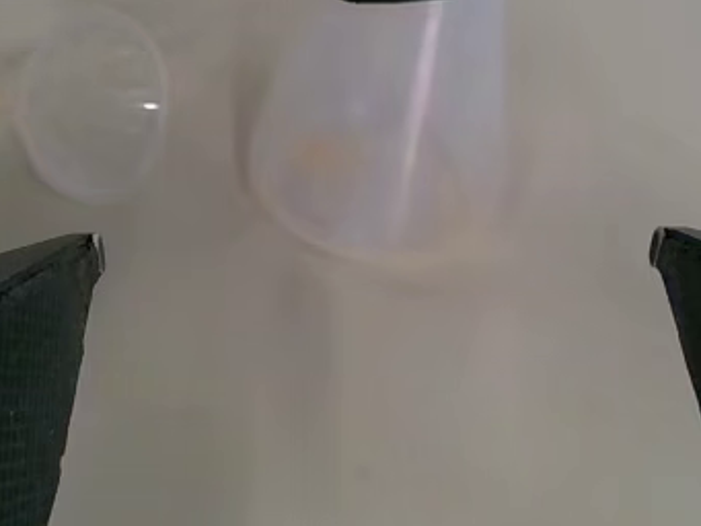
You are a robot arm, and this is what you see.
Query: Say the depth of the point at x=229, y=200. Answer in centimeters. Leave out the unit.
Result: 28.3
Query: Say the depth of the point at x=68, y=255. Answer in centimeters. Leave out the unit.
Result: 9.2
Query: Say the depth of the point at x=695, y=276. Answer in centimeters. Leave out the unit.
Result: 9.4
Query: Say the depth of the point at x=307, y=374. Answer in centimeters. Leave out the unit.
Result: 24.6
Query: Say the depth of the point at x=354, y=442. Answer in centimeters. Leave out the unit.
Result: 23.2
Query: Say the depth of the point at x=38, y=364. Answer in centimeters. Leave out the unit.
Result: 8.1
